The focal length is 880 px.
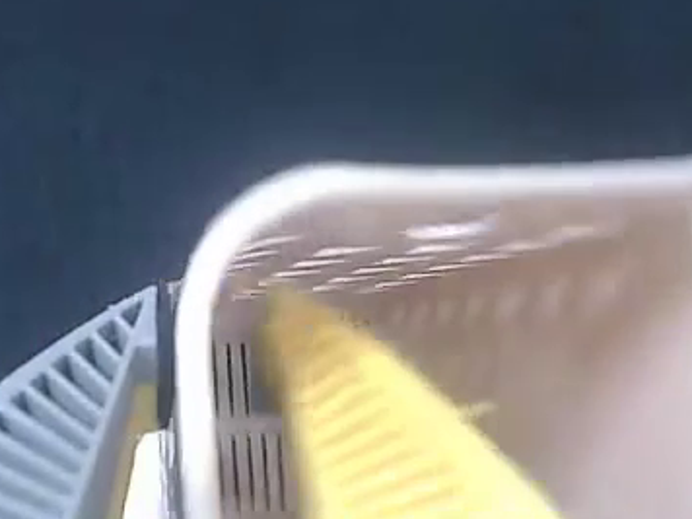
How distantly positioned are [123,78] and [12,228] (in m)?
0.063

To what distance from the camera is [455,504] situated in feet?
0.295

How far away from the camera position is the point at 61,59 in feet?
0.954

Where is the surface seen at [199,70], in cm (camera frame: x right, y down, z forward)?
(-5.0, -6.4, 29.4)

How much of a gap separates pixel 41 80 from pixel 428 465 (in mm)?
237

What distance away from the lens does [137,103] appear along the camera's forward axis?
0.289m

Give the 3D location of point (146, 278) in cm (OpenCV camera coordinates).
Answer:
(-6.2, 0.6, 27.3)

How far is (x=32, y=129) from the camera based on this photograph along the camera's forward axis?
11.14 inches

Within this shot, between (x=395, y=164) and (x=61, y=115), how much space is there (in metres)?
0.113

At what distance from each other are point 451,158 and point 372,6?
0.062m

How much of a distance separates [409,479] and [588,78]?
24.1 cm

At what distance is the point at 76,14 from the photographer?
295mm

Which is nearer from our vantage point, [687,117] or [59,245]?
[59,245]

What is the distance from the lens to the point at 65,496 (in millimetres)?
91

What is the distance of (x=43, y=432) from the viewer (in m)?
0.099

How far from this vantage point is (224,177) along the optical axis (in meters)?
0.285

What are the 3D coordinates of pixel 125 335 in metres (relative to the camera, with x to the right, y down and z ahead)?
(-0.030, 0.010, 0.117)

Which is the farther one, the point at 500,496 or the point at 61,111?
the point at 61,111

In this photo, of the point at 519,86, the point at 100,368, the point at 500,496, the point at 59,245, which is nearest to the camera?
the point at 500,496

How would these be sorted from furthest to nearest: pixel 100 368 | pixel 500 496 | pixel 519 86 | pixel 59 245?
1. pixel 519 86
2. pixel 59 245
3. pixel 100 368
4. pixel 500 496

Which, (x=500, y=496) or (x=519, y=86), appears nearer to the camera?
(x=500, y=496)

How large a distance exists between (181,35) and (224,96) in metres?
0.027

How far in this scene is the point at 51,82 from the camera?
288 millimetres
